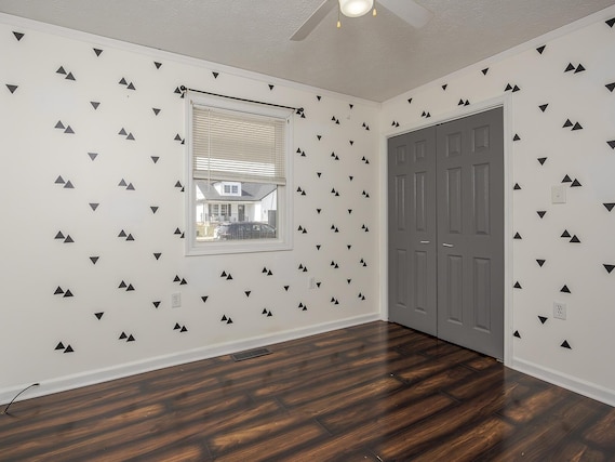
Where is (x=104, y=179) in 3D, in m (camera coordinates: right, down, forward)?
(-1.55, -0.39, 2.50)

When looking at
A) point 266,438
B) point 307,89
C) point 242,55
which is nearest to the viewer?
point 266,438

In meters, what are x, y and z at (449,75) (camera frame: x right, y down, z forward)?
(1.33, -1.47, 3.23)

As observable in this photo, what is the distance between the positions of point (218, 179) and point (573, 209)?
9.08 ft

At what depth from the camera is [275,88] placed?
10.7 ft

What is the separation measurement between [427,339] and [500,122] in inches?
82.5

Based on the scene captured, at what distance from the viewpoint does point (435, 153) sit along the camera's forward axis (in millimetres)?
3399

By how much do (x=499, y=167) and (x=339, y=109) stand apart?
1.68 meters

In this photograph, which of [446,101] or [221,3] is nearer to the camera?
[221,3]

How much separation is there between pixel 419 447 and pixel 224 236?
2201mm

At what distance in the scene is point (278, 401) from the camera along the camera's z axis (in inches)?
88.1

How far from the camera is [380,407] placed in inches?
86.3

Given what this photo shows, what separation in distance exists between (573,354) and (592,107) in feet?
5.64

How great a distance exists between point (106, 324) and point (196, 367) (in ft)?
2.55

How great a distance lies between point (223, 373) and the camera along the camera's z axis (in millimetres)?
2633

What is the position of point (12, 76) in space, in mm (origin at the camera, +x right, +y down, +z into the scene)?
(-1989, -1041, 2187)

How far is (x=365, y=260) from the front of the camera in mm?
3945

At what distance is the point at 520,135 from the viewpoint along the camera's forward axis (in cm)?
274

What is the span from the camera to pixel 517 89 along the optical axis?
2753mm

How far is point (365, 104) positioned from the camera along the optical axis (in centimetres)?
387

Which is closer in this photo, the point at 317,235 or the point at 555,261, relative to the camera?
the point at 555,261

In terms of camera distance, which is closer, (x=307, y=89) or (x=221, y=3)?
(x=221, y=3)

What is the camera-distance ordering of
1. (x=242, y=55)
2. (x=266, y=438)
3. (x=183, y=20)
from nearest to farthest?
1. (x=266, y=438)
2. (x=183, y=20)
3. (x=242, y=55)
